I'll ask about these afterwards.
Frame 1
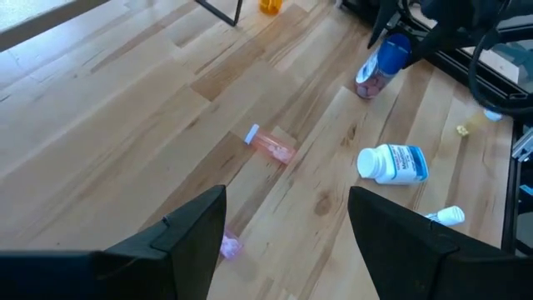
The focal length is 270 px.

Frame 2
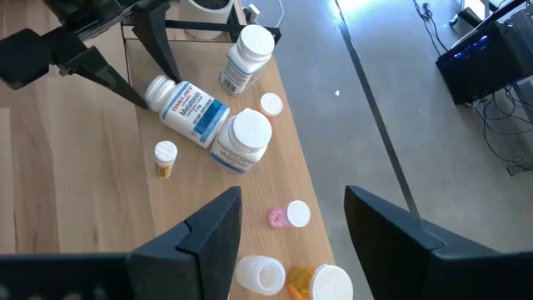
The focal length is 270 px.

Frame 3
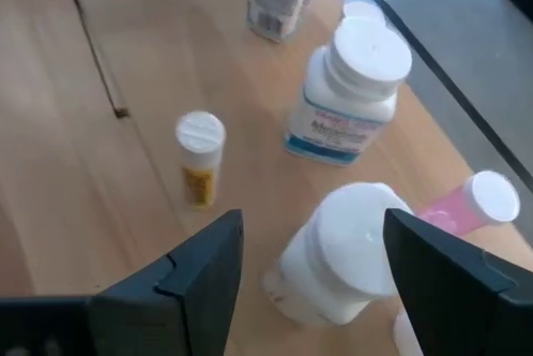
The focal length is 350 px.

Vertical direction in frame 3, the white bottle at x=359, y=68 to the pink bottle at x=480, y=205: down.
